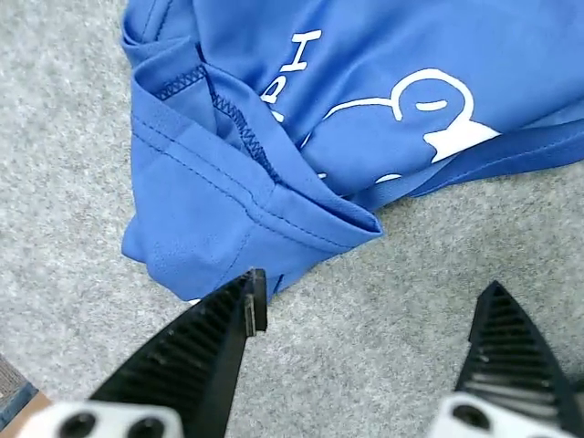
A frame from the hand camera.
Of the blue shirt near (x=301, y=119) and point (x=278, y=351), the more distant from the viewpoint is point (x=278, y=351).
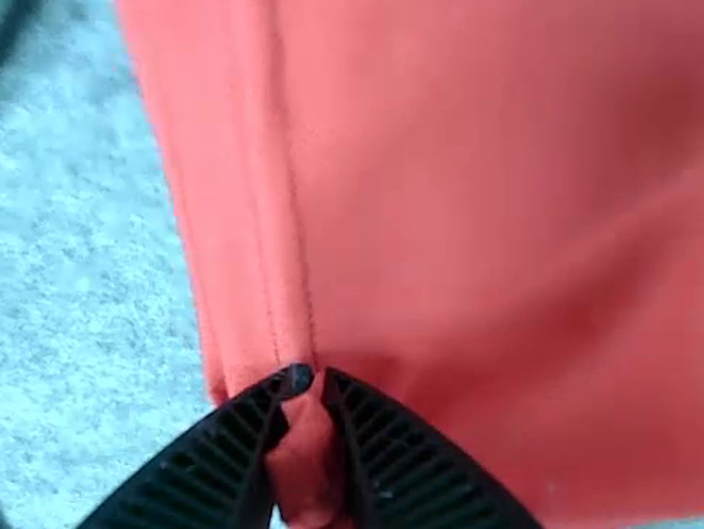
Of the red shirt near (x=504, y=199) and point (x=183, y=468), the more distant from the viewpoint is the red shirt near (x=504, y=199).
